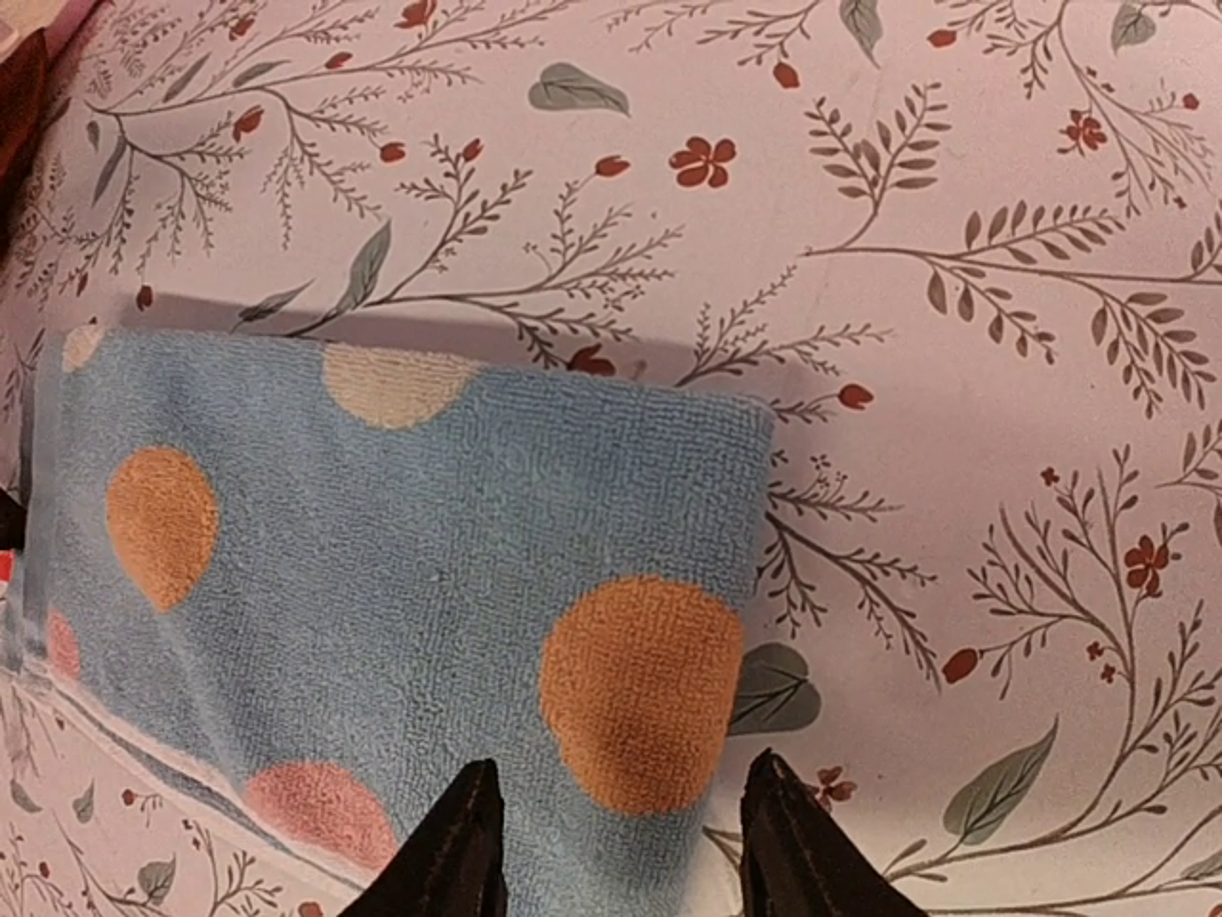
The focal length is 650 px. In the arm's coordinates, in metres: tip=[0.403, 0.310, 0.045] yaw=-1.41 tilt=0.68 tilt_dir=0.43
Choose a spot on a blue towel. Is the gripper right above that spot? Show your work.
Blue towel: pixel (329, 574)
Spot straight below the gripper: (641, 761)
Gap right in the image ≈ -0.070 m
Gap up in the image ≈ 0.035 m
Image right, in the arm's axes = (cos(yaw), sin(yaw)) = (cos(-1.41), sin(-1.41)) = (0.160, -0.987)
Image up, in the arm's axes = (-sin(yaw), cos(yaw)) = (0.987, 0.160)
Move = gap right × image right + gap up × image up = -0.070 × (0.160, -0.987) + 0.035 × (0.987, 0.160) = (0.023, 0.075) m
Goal = tip + move = (0.403, 0.310) + (0.023, 0.075) = (0.426, 0.385) m
Distance to move = √(0.023² + 0.075²) = 0.078 m
Lined up (within 0.02 m)? 0.078 ≥ 0.02, so no
